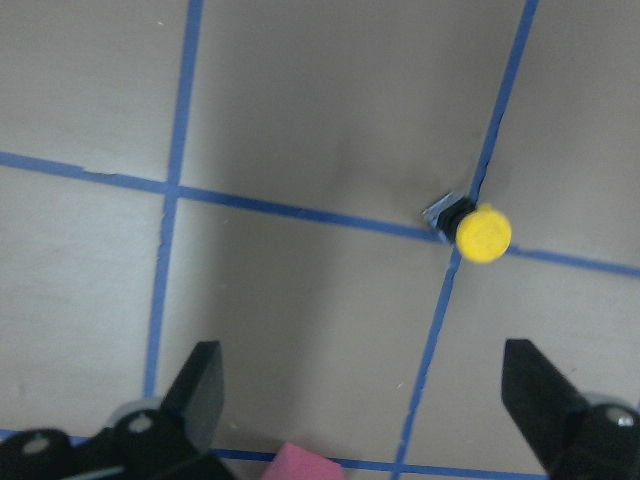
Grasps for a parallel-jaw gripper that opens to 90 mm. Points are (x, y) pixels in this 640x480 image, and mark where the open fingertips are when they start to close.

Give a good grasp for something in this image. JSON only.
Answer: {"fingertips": [[445, 259], [489, 192]]}

